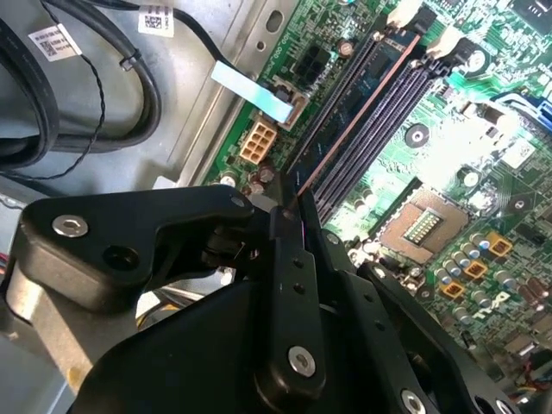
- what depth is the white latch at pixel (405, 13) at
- 12.5cm
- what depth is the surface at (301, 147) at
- 15.9cm
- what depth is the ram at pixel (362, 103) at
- 14.1cm
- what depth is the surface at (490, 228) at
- 19.2cm
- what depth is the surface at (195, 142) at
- 17.7cm
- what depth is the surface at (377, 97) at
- 15.1cm
